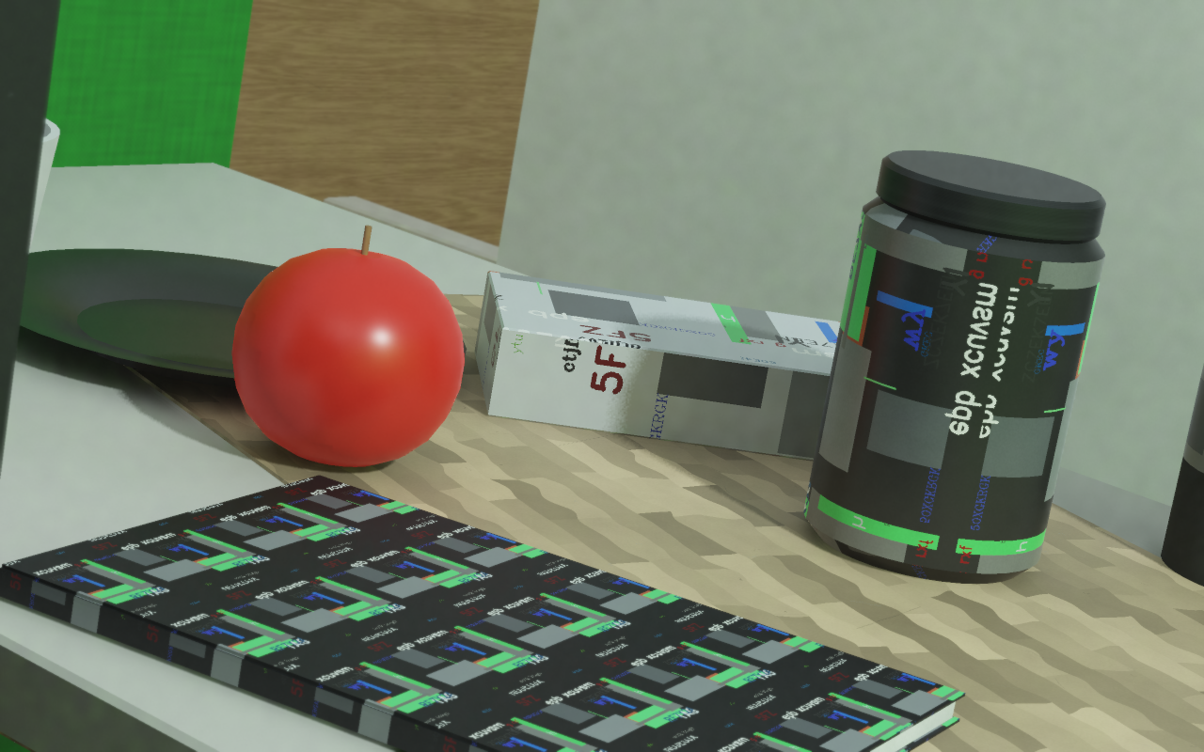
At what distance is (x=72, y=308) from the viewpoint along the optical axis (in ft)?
3.908

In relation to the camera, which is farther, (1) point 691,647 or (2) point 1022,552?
(2) point 1022,552

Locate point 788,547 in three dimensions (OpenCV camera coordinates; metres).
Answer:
(0.066, 0.061, 1.058)

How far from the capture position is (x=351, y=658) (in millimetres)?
845

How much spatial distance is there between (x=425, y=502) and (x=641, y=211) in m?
0.698

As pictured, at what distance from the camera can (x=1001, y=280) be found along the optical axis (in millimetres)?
1017

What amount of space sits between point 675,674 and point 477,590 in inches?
3.05

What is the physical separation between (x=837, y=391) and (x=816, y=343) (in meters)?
0.162

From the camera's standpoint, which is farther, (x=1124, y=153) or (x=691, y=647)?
(x=1124, y=153)

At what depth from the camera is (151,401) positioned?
1105 mm

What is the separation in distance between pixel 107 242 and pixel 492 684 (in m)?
0.557

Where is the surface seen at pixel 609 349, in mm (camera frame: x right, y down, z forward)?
(3, -10, 1158)

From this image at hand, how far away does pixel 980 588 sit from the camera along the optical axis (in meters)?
1.049

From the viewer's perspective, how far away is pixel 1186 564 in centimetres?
110.6

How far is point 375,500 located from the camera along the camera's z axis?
0.996 metres

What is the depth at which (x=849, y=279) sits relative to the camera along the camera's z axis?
1060mm

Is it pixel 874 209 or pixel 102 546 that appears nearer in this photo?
pixel 102 546

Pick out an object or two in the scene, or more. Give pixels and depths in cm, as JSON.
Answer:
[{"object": "box", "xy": [653, 366], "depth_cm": 116.1}]
